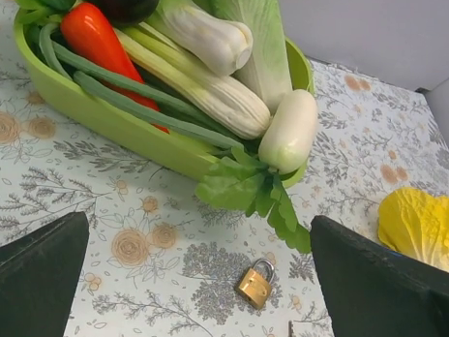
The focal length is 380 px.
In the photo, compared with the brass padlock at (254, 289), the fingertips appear higher.
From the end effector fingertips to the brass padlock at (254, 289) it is 12.0 in.
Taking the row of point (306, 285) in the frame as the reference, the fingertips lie above it.
